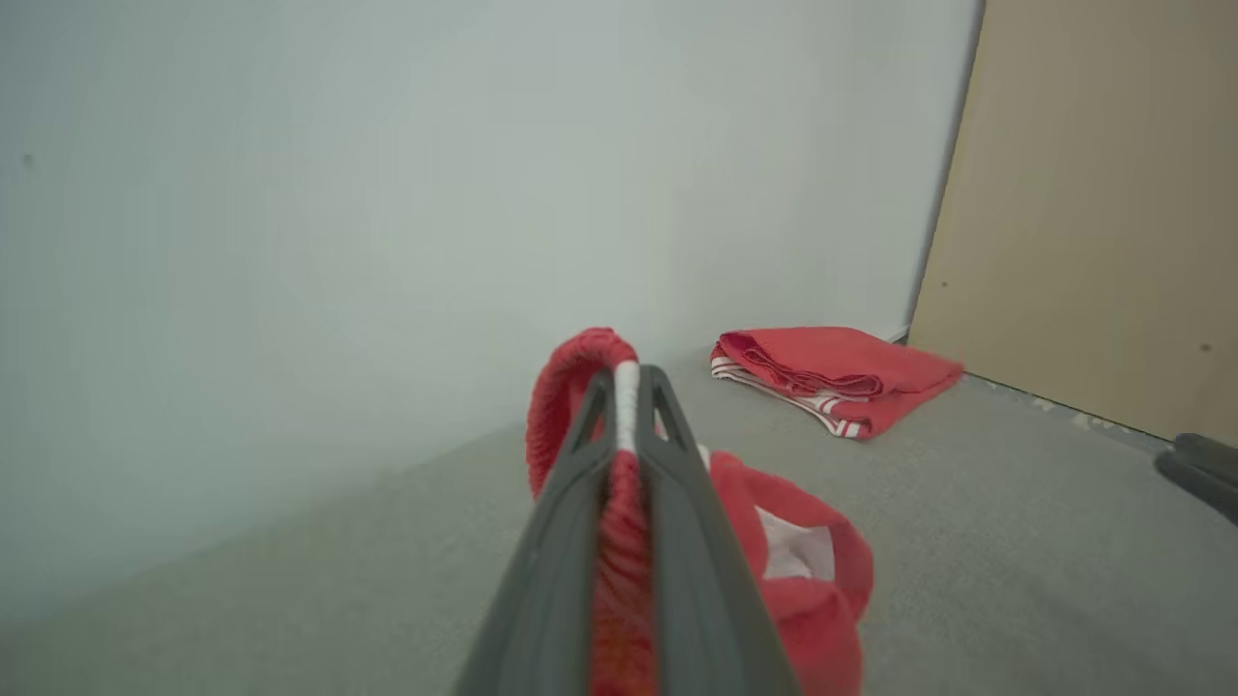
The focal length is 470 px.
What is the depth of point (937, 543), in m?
0.293
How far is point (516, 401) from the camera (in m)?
0.608
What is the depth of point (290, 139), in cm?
38.7
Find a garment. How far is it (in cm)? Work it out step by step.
Pixel: (853, 378)
Edges: (718, 341), (917, 405)
Size in pixels = sqrt((917 - 718)^2 + (405 - 341)^2) = 209 px
Actual size ≈ 19.7 cm
Distance from the camera = focal length * actual size / size in pixels = 470 * 19.7 / 209 = 44.3 cm
